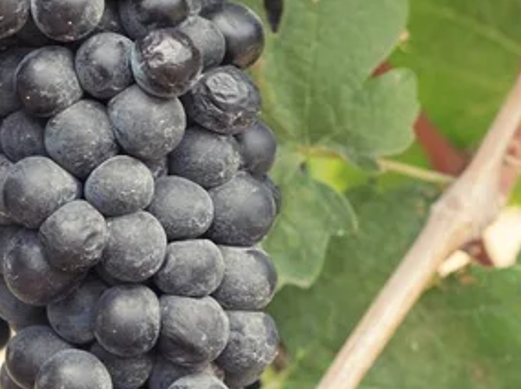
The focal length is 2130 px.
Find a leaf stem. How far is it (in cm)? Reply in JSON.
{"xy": [414, 172], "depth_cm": 48.8}
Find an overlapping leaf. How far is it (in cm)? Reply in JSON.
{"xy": [324, 63], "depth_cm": 47.0}
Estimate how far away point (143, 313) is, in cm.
35.5
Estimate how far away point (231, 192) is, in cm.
36.8
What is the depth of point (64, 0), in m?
0.35
